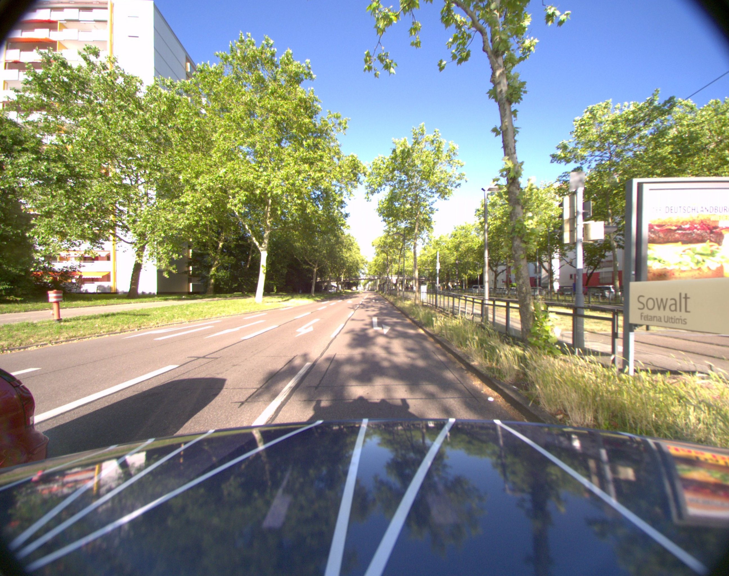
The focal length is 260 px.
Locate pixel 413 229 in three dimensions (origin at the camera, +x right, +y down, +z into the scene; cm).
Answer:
(377, -489, 2049)

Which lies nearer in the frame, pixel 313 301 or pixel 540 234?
pixel 540 234

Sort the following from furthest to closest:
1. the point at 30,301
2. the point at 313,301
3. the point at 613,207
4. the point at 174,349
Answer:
the point at 313,301, the point at 613,207, the point at 30,301, the point at 174,349

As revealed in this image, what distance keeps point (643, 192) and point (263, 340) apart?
964 cm

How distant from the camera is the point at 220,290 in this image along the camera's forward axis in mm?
35443

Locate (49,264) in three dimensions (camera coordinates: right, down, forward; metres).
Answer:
(-18.30, -1.52, 14.83)

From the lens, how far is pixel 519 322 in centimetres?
428

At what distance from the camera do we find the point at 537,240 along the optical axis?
13.6 ft

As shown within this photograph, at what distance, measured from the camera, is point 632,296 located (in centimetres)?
324

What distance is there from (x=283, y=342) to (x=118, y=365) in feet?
13.1

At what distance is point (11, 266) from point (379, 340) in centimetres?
2025

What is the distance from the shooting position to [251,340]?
8.90m

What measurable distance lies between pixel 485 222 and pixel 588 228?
2680 mm

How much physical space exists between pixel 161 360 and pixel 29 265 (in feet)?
51.3

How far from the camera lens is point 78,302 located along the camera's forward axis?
1648cm

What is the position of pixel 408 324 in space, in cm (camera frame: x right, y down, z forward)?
(191, 147, 1136)

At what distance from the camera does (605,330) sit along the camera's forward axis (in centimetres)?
364

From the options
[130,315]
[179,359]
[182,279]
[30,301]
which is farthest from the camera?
[182,279]

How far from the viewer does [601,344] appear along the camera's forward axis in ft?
21.6

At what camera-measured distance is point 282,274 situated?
5272cm

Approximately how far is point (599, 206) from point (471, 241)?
21.2m

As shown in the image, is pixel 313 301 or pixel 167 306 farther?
pixel 313 301

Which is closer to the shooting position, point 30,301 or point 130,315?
point 130,315
